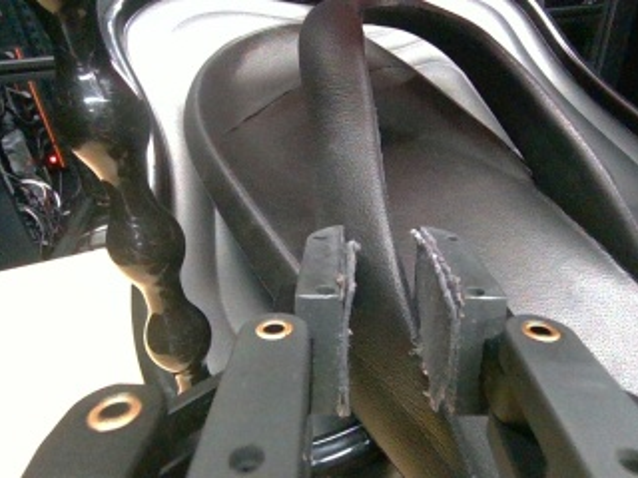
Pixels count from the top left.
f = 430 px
Measure how far the narrow leather strap at (345, 170) and the point at (138, 30) are from each other.
~0.167 m

How much distance separates the camera from the point at (467, 182)?
~0.209 m

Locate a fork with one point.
Not visible

depth from camera for the point at (90, 82)
~0.079 m

